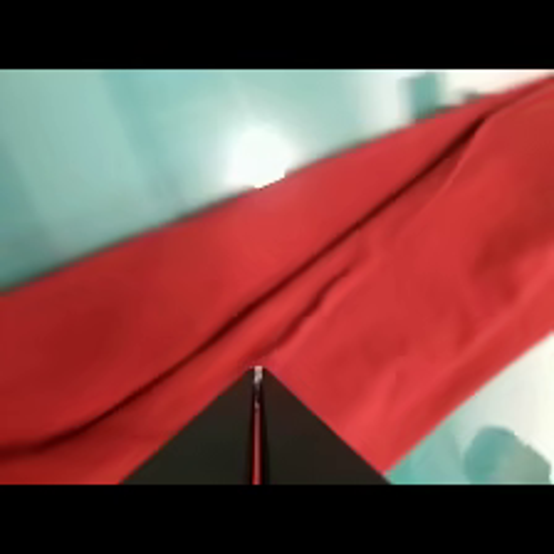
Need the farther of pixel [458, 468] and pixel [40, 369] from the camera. Pixel [458, 468]
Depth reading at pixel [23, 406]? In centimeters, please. 22.4 cm
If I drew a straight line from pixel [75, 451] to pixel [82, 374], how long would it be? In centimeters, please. 3.1 cm
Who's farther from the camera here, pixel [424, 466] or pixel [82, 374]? Pixel [424, 466]
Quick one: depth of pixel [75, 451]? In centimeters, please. 23.4 cm
